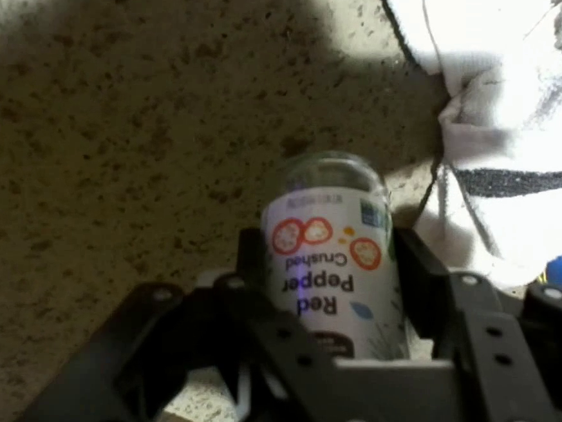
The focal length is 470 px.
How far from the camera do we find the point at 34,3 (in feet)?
0.555

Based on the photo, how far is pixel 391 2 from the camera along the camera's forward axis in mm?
197

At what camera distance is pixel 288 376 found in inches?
3.32

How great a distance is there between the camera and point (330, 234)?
143 mm

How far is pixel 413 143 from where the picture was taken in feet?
0.817

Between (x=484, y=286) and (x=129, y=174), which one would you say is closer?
(x=484, y=286)

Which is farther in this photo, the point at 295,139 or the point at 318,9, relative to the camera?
the point at 295,139

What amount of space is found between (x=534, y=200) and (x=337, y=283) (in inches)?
5.43

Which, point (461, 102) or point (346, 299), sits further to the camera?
point (461, 102)

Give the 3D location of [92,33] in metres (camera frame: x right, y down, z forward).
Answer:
(-0.075, -0.070, 0.180)

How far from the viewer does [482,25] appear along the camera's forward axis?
0.681ft

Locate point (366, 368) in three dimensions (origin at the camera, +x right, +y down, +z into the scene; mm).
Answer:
(17, 32, 97)

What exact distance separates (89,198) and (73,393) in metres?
0.150

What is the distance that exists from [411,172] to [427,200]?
0.019 meters

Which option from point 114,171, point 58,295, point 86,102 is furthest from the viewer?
point 58,295

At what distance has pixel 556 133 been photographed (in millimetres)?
206

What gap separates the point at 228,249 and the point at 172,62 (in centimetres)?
10.4

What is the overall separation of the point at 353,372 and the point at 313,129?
5.97 inches

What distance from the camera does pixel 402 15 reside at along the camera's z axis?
200mm

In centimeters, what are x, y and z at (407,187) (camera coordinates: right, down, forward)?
(6.8, -1.3, 26.4)

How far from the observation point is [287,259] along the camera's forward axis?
0.473 feet

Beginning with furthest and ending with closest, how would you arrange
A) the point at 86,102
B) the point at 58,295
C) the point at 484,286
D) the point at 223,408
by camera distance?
the point at 223,408
the point at 58,295
the point at 86,102
the point at 484,286

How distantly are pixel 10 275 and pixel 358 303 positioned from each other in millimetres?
185
